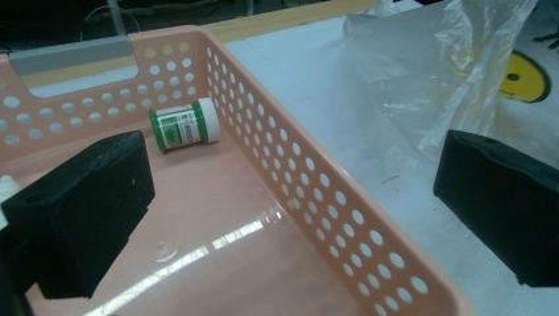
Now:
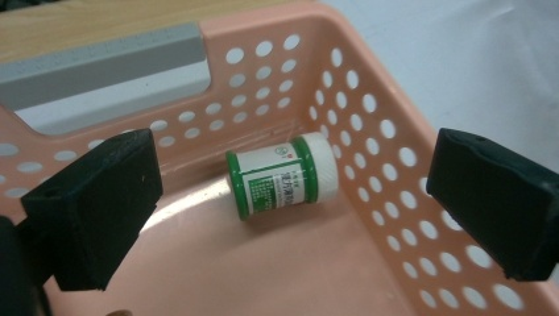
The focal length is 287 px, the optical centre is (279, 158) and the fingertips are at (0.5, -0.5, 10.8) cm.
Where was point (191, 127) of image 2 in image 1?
[129, 101]
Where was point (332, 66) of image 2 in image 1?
[215, 64]
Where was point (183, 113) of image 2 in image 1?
[122, 90]
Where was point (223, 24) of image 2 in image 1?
[141, 35]
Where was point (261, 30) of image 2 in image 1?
[163, 38]
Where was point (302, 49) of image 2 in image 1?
[192, 52]
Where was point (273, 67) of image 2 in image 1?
[176, 62]
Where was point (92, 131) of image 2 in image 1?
[64, 97]
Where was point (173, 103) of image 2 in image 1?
[115, 83]
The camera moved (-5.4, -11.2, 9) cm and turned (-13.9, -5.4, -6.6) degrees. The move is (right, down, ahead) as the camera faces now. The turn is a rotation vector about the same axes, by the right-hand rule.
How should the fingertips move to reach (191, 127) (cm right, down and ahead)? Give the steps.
Match in image 1: (129, 101)
Lens distortion: small
Corrected for the turn = (129, 101) rotated by (13.9, 5.4, 6.6) degrees = (162, 11)
Parallax in y = 11 - 127 = -116 px
Pixels from centre = 11 - 158 = -147 px
Depth = (focal length * move down - pixels from centre * move ahead) / parallax = (287 * (-11.2) - (-147) * 9) / (-116) = (-3214.4 - (-1323)) / (-116) = -1891.4 / (-116) = 16.3 cm
Right of the camera = (x - centre x) * depth / focal length = (191 - 279) * 16.3 / 287 = -5.0 cm
Down from the camera = (y - centre y) * depth / focal length = (127 - 158) * 16.3 / 287 = -1.8 cm
Offset = (right, down, depth) - fingertips = (-5.0, -1.8, 16.3) - (0.5, -0.5, 10.8) = (-5.5, -1.3, 5.5) cm
If I closed now, would that point be between the fingertips? no
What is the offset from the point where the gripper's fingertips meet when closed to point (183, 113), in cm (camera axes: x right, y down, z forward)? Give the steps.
Match in image 1: (122, 90)
Lens distortion: small
Corrected for the turn = (122, 90) rotated by (13.9, 5.4, 6.6) degrees = (155, -2)
Parallax in y = -2 - 113 = -115 px
Pixels from centre = -2 - 158 = -160 px
Depth = (focal length * move down - pixels from centre * move ahead) / parallax = (287 * (-11.2) - (-160) * 9) / (-115) = (-3214.4 - (-1440)) / (-115) = -1774.4 / (-115) = 15.4 cm
Right of the camera = (x - centre x) * depth / focal length = (183 - 279) * 15.4 / 287 = -5.2 cm
Down from the camera = (y - centre y) * depth / focal length = (113 - 158) * 15.4 / 287 = -2.4 cm
Offset = (right, down, depth) - fingertips = (-5.2, -2.4, 15.4) - (0.5, -0.5, 10.8) = (-5.7, -1.9, 4.6) cm
If I closed now, would that point be between the fingertips? no
